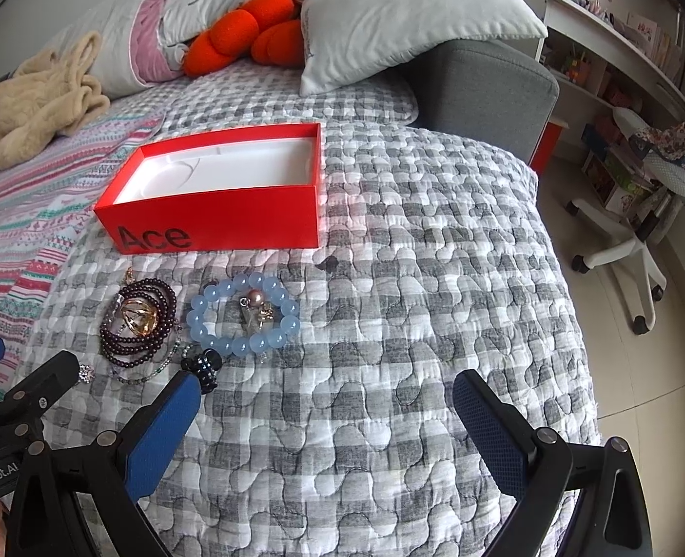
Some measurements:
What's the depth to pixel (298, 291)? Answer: The camera is 20 cm from pixel (298, 291).
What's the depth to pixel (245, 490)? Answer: The camera is 12 cm from pixel (245, 490).
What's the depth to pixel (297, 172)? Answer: The camera is 21 cm from pixel (297, 172).
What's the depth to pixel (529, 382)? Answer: The camera is 16 cm from pixel (529, 382).
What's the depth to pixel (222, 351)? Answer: The camera is 17 cm from pixel (222, 351).
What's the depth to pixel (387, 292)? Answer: The camera is 20 cm from pixel (387, 292).
